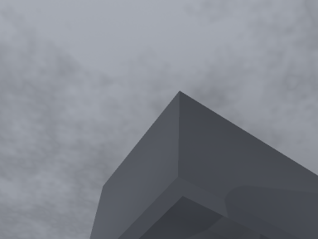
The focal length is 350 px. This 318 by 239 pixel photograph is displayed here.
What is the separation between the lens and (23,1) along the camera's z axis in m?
0.147

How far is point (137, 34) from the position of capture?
0.498 ft

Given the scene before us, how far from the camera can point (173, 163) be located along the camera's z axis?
0.420 feet

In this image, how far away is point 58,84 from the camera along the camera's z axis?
0.168m

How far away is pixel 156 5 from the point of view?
144mm

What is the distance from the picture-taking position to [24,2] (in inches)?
5.79

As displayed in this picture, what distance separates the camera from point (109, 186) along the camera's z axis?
0.630 feet

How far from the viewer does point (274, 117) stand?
17.1cm

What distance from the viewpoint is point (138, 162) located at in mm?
166
